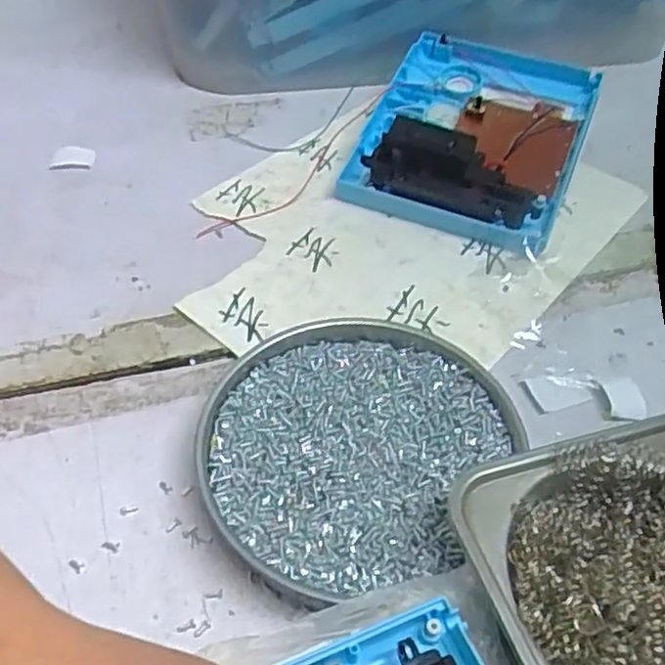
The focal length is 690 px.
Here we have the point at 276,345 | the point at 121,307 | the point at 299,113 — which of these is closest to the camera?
the point at 276,345

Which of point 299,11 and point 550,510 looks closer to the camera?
point 550,510

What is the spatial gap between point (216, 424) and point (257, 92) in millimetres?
324

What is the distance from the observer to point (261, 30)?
1.649 feet

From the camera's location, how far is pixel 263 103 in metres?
0.521

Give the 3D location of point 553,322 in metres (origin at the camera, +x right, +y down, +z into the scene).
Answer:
(0.121, -0.006, 0.376)

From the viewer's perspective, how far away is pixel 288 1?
49.6cm

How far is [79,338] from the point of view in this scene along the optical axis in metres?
0.350

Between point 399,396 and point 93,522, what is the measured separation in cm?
14.5

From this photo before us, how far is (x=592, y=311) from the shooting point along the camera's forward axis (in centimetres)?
38.4

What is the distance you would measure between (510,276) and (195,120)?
25.9 cm

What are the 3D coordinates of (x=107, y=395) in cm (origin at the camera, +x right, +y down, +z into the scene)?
(-10.9, 3.0, 33.2)

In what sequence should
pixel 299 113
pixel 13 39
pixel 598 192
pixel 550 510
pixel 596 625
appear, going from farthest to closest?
pixel 13 39, pixel 299 113, pixel 598 192, pixel 550 510, pixel 596 625

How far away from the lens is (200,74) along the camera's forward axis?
0.537 m

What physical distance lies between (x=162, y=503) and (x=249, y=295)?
0.125 metres

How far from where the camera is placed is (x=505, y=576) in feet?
0.783

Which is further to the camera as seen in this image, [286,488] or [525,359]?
[525,359]

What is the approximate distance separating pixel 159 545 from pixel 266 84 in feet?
1.239

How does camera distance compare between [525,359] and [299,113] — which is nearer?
[525,359]

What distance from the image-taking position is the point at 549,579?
23.9 centimetres

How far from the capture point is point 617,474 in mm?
267

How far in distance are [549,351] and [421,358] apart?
0.077m

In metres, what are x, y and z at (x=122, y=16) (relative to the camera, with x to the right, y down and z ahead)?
(-0.187, -0.282, 0.613)
